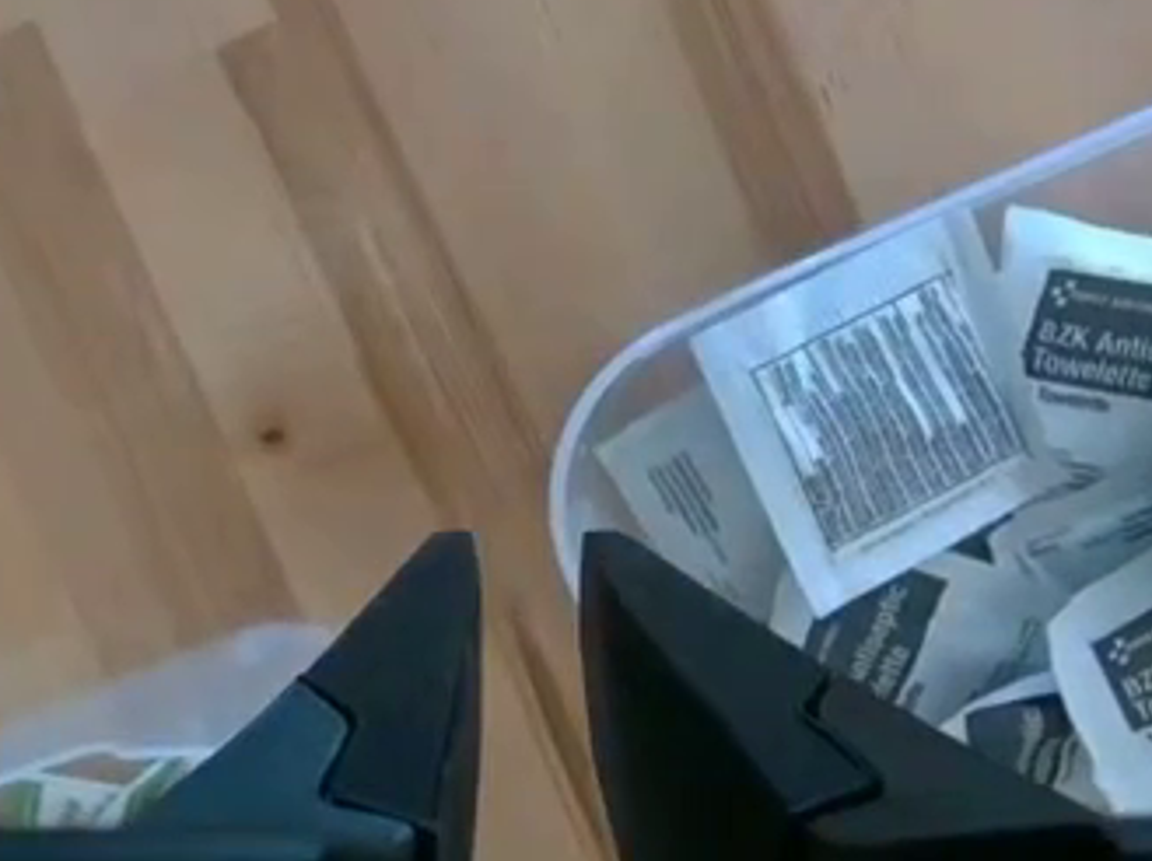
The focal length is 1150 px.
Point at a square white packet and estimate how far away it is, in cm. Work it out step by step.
Position in the image: (1139, 306)
Edge pixels: (1099, 470), (1146, 236)
Size in pixels = sqrt((1146 - 1099)**2 + (470 - 236)**2) = 239 px
True size ~ 4.2 cm
Distance from the camera = focal length * true size / size in pixels = 1150 * 4.2 / 239 = 20.2 cm
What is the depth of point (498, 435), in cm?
22.6
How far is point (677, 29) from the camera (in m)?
0.21
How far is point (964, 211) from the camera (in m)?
0.20
